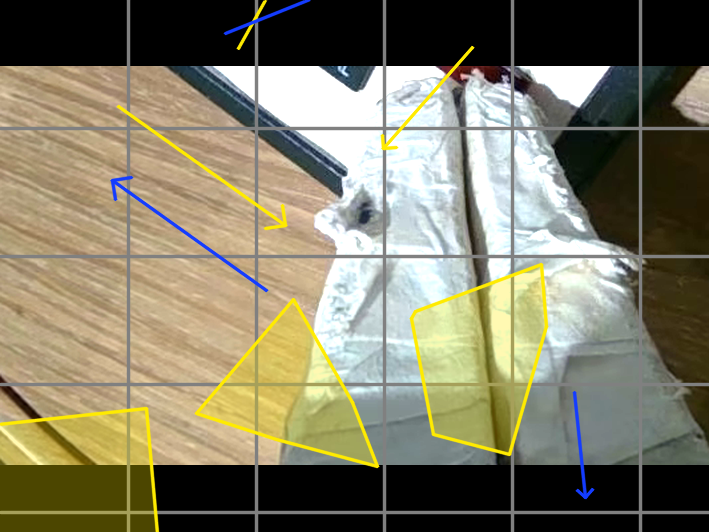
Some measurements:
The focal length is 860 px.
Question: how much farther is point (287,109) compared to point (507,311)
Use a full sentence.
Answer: Measured from the camera, point (287,109) sits behind point (507,311) by 1.9 in.

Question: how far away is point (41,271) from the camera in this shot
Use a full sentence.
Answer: The picture puts point (41,271) at a depth of 8.8 in.

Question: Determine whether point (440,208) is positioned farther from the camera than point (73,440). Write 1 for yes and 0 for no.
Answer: 0

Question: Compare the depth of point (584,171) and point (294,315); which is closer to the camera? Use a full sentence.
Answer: Comparing point (584,171) and point (294,315), the smaller distance from the camera belongs to point (584,171).

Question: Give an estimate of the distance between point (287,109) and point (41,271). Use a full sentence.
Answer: In the real scene, point (287,109) and point (41,271) are separated by 4.6 in, point to point.

